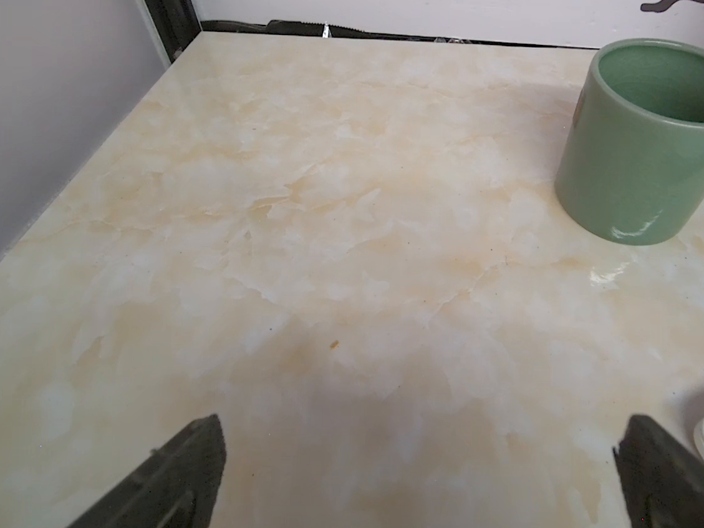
[request] In this wrist-cam shot, is the glazed green ceramic cup on the left or the right side of the fingers?
[reply] right
[request] what depth is the glazed green ceramic cup at
Answer in centimeters. Digits only.
[reply] 19
